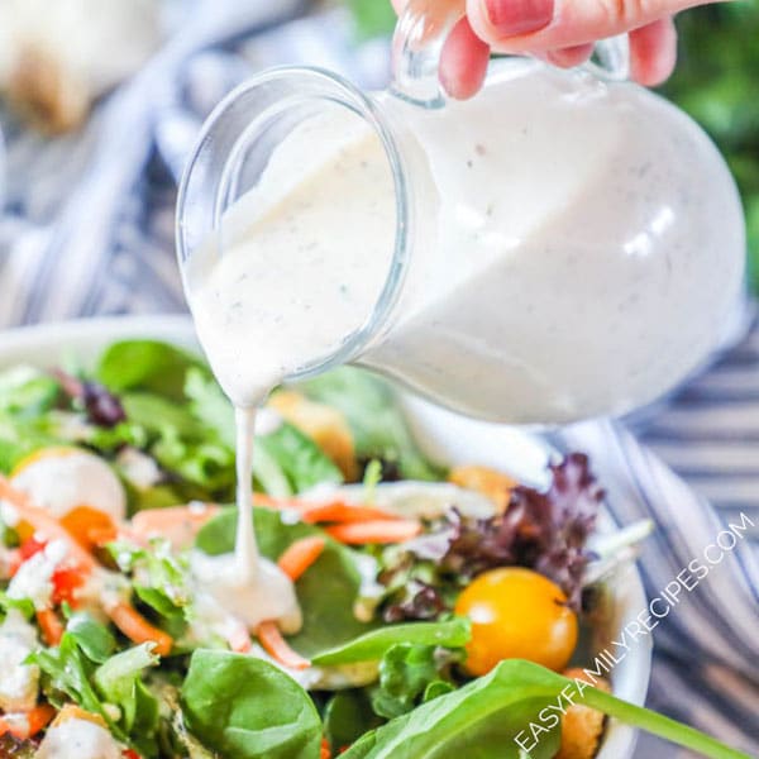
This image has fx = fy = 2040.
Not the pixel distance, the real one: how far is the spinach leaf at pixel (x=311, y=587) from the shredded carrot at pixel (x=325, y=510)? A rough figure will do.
Approx. 2 centimeters.
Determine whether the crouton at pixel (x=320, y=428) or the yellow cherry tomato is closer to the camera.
The yellow cherry tomato.
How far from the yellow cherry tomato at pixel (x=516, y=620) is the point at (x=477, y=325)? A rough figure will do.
Approx. 6 centimeters.
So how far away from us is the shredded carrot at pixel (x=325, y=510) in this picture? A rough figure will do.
Approx. 44 centimeters.
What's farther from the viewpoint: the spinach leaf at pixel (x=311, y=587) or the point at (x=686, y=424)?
The point at (x=686, y=424).
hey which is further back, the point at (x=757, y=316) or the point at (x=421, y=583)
The point at (x=757, y=316).
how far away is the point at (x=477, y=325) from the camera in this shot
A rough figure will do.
Approx. 38 centimeters.
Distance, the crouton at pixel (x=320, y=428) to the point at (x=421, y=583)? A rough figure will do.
Approx. 6 centimeters.
